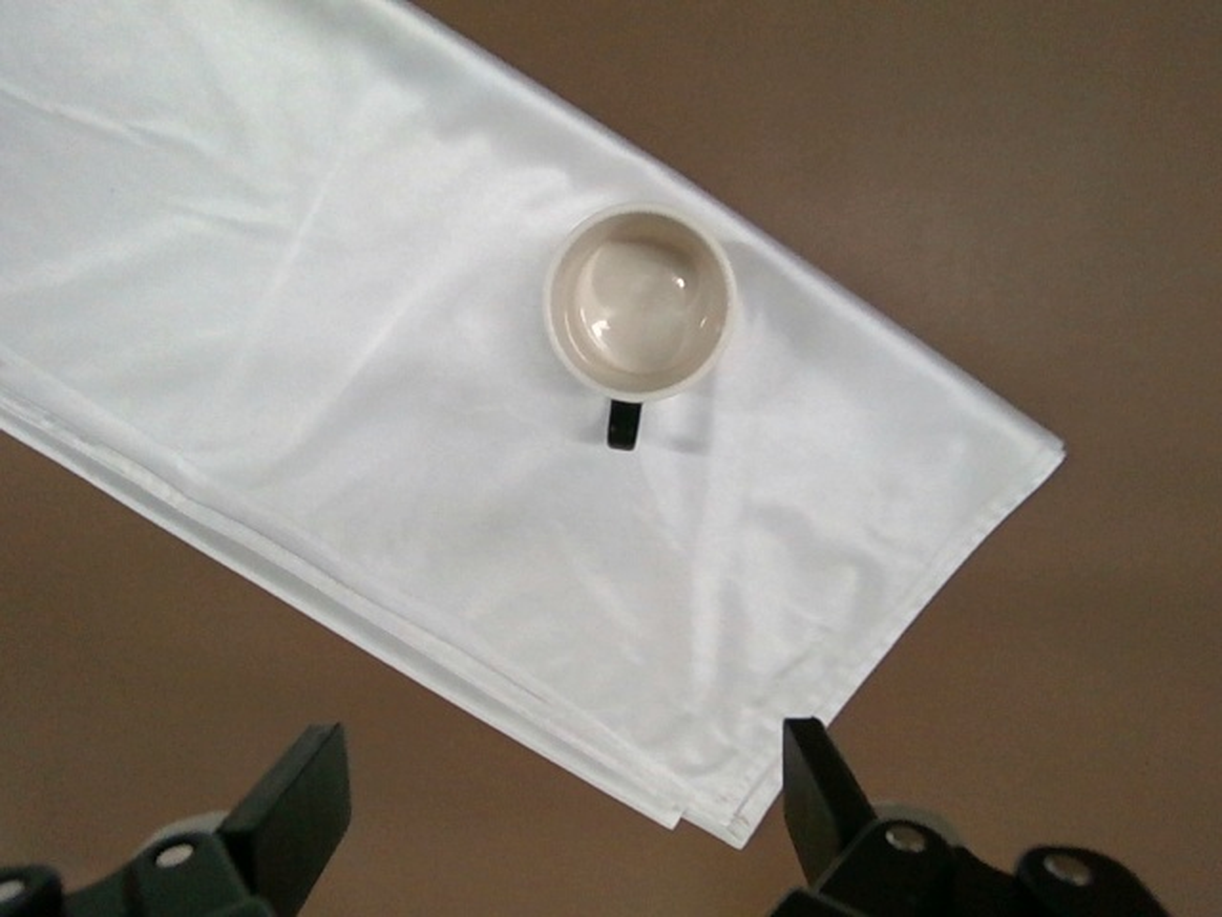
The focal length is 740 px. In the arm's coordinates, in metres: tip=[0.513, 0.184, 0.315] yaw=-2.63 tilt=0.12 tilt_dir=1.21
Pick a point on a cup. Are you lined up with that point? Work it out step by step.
Cup: pixel (642, 297)
Spot straight below the gripper: (637, 464)
Gap right in the picture ≈ 0.004 m
Gap up in the picture ≈ 0.101 m
Picture right, in the arm's axes = (cos(yaw), sin(yaw)) = (cos(-2.63), sin(-2.63)) = (-0.872, -0.490)
Picture up, in the arm's axes = (-sin(yaw), cos(yaw)) = (0.490, -0.872)
Move = gap right × picture right + gap up × picture up = 0.004 × (-0.872, -0.490) + 0.101 × (0.490, -0.872) = (0.046, -0.090) m
New position = tip + move = (0.513, 0.184) + (0.046, -0.090) = (0.559, 0.094) m
Distance to move = √(0.046² + (-0.090)²) = 0.101 m
Lined up (within 0.02 m)? 0.101 ≥ 0.02, so no
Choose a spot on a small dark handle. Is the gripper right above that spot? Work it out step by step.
Small dark handle: pixel (625, 411)
Spot straight below the gripper: (637, 464)
Gap right in the picture ≈ -0.004 m
Gap up in the picture ≈ 0.038 m
Picture right, in the arm's axes = (cos(yaw), sin(yaw)) = (cos(-2.63), sin(-2.63)) = (-0.872, -0.490)
Picture up, in the arm's axes = (-sin(yaw), cos(yaw)) = (0.490, -0.872)
Move = gap right × picture right + gap up × picture up = -0.004 × (-0.872, -0.490) + 0.038 × (0.490, -0.872) = (0.022, -0.031) m
New position = tip + move = (0.513, 0.184) + (0.022, -0.031) = (0.535, 0.153) m
Distance to move = √(0.022² + (-0.031)²) = 0.038 m
Lined up (within 0.02 m)? 0.038 ≥ 0.02, so no
